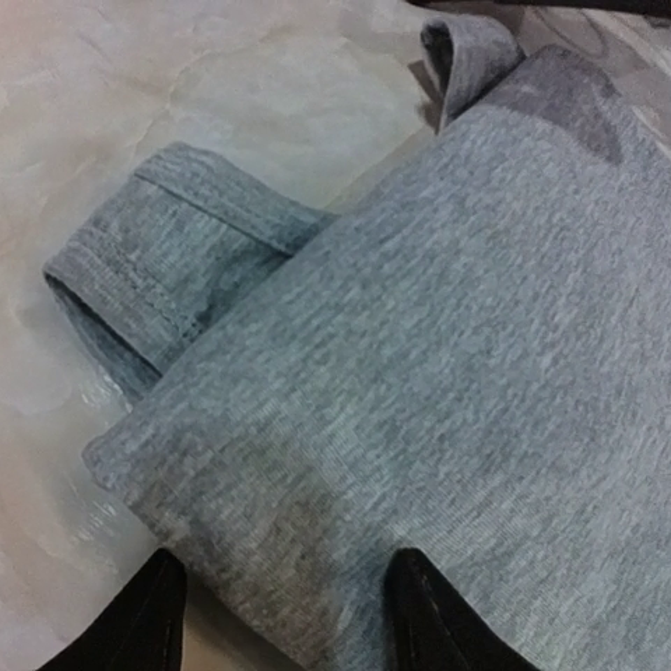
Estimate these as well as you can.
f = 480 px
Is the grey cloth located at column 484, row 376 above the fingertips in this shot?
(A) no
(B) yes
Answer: (B)
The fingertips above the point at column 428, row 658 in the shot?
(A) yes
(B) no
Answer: (A)
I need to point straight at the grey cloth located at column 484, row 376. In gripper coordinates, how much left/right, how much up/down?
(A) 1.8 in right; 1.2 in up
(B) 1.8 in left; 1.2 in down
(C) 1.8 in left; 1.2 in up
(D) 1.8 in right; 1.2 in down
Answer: (A)
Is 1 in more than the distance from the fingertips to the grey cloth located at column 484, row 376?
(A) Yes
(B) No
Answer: (B)
